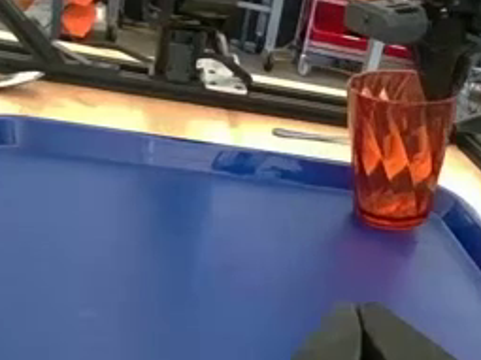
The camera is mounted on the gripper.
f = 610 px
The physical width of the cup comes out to 0.075 m.
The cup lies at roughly 0.470 m from the camera.
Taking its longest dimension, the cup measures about 0.131 m.
